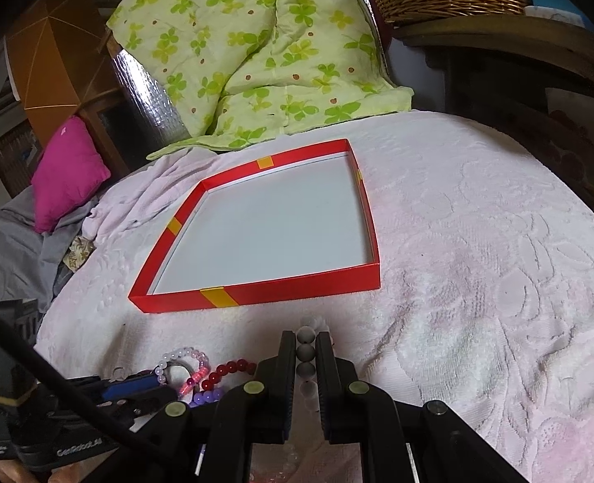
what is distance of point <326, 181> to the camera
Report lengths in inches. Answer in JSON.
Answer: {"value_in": 13.1}
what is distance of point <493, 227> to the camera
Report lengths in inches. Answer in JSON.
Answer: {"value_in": 8.0}
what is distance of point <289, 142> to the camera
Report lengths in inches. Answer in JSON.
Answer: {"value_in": 21.2}
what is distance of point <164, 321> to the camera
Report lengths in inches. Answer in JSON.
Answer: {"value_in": 9.5}
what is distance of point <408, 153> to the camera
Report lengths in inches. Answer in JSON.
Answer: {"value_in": 13.8}
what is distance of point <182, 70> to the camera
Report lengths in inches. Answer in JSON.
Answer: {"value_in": 27.5}
